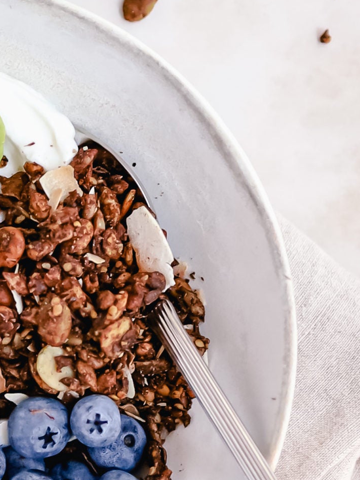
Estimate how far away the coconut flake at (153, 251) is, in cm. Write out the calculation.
Opposite edges: (137, 207), (169, 287)
Physical size ~ 2.6 cm
Apparent size = sqrt((169 - 137)**2 + (287 - 207)**2) = 86 px
Focal length ~ 1800 px
Depth = focal length * physical size / apparent size = 1800 * 2.6 / 86 = 54.4 cm
